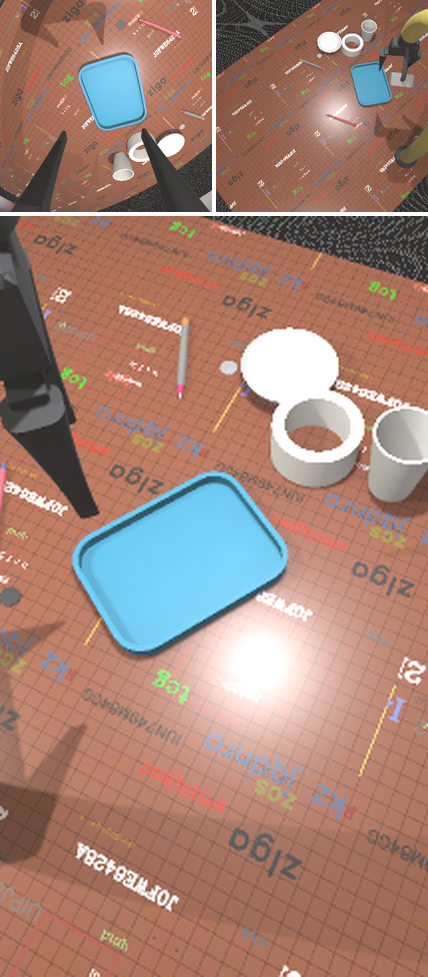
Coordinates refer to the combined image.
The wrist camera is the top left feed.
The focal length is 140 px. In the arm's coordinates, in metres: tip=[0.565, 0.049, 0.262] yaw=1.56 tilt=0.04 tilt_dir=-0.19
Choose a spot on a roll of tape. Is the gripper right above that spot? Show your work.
Roll of tape: pixel (135, 143)
Going straight down, the gripper lands at: (103, 73)
Error right in the image ≈ 0.096 m
Error up in the image ≈ -0.216 m
Image right, in the arm's axes = (cos(yaw), sin(yaw)) = (cos(1.56), sin(1.56)) = (0.011, 1.000)
Image up, in the arm's axes = (-sin(yaw), cos(yaw)) = (-1.000, 0.011)
Move = error right * image right + error up * image up = 0.096 * (0.011, 1.000) + (-0.216) * (-1.000, 0.011) = (0.217, 0.094) m
Goal = tip + move = (0.565, 0.049) + (0.217, 0.094) = (0.782, 0.143) m
Length of the move = sqrt(0.217^2 + 0.094^2) = 0.236 m
Lined up (within 0.02 m)? 0.236 >= 0.02, so no
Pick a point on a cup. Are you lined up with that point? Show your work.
Cup: pixel (122, 164)
Going straight down, the gripper lands at: (103, 73)
Error right in the image ≈ 0.056 m
Error up in the image ≈ -0.289 m
Image right, in the arm's axes = (cos(yaw), sin(yaw)) = (cos(1.56), sin(1.56)) = (0.011, 1.000)
Image up, in the arm's axes = (-sin(yaw), cos(yaw)) = (-1.000, 0.011)
Move = error right * image right + error up * image up = 0.056 * (0.011, 1.000) + (-0.289) * (-1.000, 0.011) = (0.290, 0.053) m
Goal = tip + move = (0.565, 0.049) + (0.290, 0.053) = (0.855, 0.102) m
Length of the move = sqrt(0.290^2 + 0.053^2) = 0.295 m
Lined up (within 0.02 m)? 0.295 >= 0.02, so no
